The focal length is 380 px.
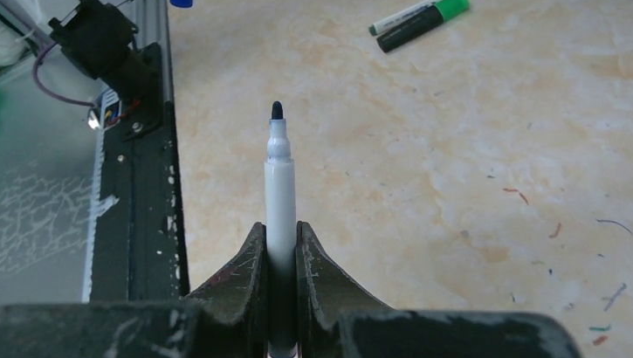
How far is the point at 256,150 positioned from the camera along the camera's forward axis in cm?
44.1

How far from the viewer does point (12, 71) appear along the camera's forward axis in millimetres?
773

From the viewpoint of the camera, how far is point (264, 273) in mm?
92

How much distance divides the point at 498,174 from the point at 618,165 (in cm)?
8.6

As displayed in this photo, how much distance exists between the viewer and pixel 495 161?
1.123 ft

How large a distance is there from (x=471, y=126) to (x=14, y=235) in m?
0.604

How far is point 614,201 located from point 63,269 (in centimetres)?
56.3

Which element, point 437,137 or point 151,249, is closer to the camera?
point 437,137

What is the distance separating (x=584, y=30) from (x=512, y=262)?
249 mm

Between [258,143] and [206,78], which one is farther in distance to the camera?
[206,78]

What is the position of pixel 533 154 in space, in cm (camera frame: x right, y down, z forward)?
(18.7, -2.1, 33.4)

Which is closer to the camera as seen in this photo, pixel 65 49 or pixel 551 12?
pixel 551 12

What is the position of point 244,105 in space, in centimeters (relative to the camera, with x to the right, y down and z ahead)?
(-9.4, -9.6, 48.6)

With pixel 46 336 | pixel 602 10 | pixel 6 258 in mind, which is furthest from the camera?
pixel 6 258

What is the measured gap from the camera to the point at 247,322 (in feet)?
0.132

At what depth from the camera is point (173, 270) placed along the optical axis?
396 millimetres

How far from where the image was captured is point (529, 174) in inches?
12.90

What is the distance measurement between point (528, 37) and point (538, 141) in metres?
0.127

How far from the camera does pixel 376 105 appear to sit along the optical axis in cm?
41.6

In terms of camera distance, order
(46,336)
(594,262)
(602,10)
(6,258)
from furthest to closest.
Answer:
(6,258) > (602,10) > (594,262) > (46,336)

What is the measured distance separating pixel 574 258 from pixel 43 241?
0.586m

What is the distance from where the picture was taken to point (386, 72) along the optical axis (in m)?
0.434

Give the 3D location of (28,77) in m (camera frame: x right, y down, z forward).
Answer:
(-0.588, -0.208, 0.732)
